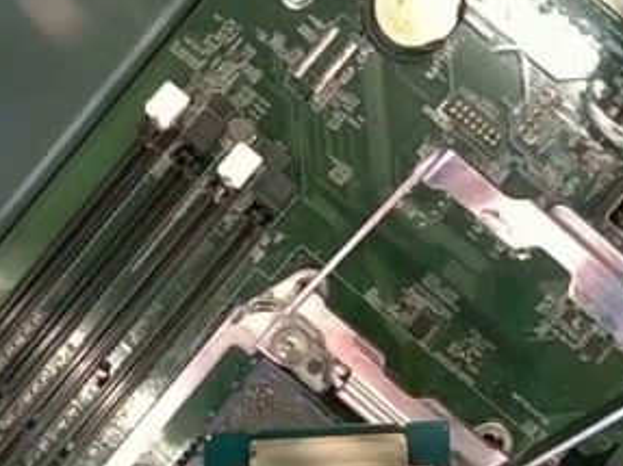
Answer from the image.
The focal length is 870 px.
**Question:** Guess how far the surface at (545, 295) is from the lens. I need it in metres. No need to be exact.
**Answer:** Approximately 0.20 metres.

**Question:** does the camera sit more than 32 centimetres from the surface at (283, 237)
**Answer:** no

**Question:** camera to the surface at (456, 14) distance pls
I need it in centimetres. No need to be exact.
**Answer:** 20 centimetres, roughly.

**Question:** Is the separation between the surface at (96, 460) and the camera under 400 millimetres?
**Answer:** yes

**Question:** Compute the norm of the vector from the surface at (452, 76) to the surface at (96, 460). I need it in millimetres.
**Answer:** ~123 millimetres

